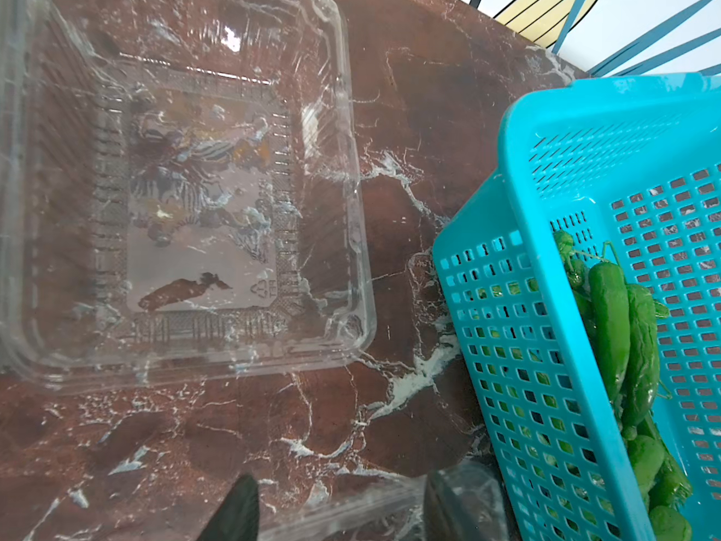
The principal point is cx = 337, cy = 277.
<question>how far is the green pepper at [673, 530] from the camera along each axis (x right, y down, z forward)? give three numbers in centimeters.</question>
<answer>(22.3, 15.6, 24.3)</answer>
